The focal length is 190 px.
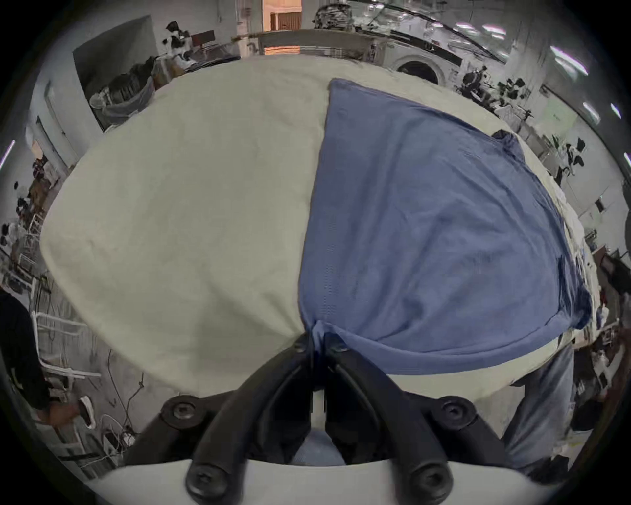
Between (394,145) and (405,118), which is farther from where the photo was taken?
(405,118)

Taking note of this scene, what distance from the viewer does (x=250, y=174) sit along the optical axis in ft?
0.523

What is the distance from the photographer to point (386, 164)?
181 millimetres

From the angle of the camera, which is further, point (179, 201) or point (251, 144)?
point (251, 144)

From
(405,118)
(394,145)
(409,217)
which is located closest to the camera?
(409,217)

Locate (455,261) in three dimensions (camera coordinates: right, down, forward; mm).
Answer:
(136, 8, 150)

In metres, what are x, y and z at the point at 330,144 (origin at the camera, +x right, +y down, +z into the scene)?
(0.017, -0.120, 0.186)

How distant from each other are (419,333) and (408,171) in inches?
6.66

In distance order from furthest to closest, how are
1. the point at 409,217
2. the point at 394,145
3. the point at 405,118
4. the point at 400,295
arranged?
the point at 405,118
the point at 394,145
the point at 409,217
the point at 400,295

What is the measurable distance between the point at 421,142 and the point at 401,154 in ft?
0.211

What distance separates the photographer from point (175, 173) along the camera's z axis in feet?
0.517

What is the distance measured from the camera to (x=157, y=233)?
131mm

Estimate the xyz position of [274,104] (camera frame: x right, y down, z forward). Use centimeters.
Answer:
(-6.2, -22.4, 22.0)

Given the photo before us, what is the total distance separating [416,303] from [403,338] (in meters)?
0.032

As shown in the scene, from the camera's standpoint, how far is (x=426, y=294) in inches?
5.58

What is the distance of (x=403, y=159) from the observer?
0.188 meters

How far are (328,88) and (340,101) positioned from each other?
0.071 meters

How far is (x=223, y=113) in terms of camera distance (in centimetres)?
20.8

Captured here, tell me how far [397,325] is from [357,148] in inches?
7.29

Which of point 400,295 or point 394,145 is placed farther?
point 394,145

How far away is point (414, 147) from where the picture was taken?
202 millimetres

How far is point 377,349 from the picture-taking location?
0.132m

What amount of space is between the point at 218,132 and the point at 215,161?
0.064m
